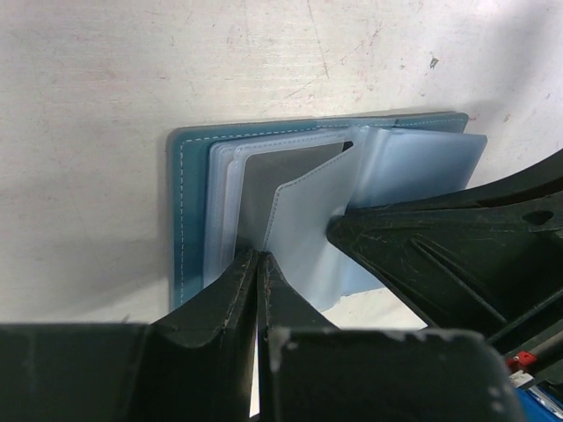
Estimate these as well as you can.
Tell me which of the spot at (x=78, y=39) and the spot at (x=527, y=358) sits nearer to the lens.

The nearer one is the spot at (x=78, y=39).

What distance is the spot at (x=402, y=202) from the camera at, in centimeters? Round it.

Estimated at 17 cm.

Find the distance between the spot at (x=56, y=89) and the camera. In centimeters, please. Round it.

About 10 cm.

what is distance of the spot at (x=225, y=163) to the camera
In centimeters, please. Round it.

Maybe 13 cm.

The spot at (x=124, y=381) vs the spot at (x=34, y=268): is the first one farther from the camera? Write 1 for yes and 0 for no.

0

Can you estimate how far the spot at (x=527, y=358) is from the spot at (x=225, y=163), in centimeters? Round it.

Roughly 14 cm in a straight line.

